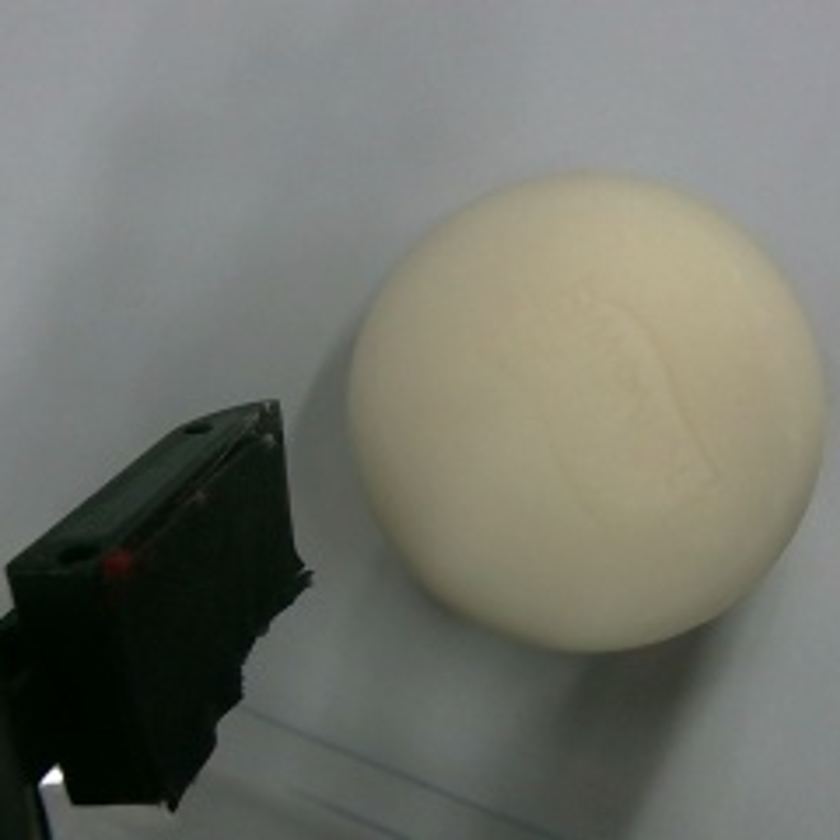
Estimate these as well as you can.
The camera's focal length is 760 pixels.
In the real world, how wide is the white round sponge (cm)? No need to be exact.

6 cm

If I'm looking through this camera, how far away is the white round sponge (cm)? No need to be exact.

10 cm

